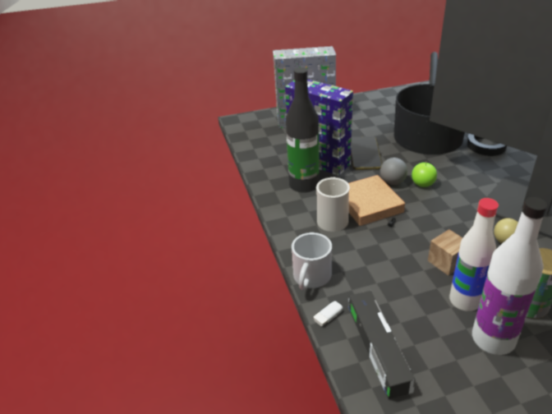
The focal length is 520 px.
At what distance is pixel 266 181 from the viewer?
4.349 ft

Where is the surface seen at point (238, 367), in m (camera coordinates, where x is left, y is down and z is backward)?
(0.121, 0.525, -1.720)

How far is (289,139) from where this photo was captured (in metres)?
1.21

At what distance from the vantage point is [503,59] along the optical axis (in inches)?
41.59

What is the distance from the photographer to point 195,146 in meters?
2.84

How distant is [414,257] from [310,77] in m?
0.62

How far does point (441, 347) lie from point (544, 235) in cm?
40.4

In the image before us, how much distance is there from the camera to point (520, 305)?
0.80m

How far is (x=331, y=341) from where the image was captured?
0.93 m

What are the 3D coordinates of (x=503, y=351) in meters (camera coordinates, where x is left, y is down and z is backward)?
(-0.391, 0.247, -0.871)

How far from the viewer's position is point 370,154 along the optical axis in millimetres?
1387

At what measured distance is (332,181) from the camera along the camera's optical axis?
1.16 meters

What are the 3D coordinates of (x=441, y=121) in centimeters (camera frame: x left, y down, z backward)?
(-39.7, -20.6, -123.0)

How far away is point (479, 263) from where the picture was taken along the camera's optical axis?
0.88 m
